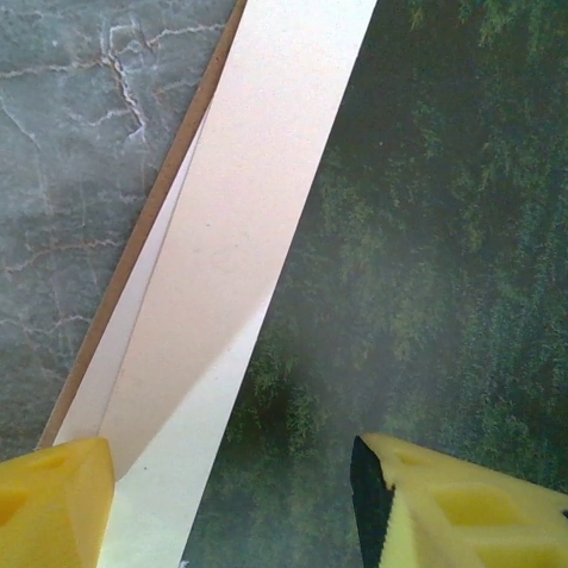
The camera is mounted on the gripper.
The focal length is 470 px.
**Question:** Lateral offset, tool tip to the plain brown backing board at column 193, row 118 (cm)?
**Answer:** For the plain brown backing board: 0.9 centimeters to the left.

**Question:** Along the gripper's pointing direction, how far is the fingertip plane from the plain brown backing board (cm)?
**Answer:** Still 2.9 centimeters.

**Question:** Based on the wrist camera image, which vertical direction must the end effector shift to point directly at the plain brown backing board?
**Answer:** Camera frame says up.

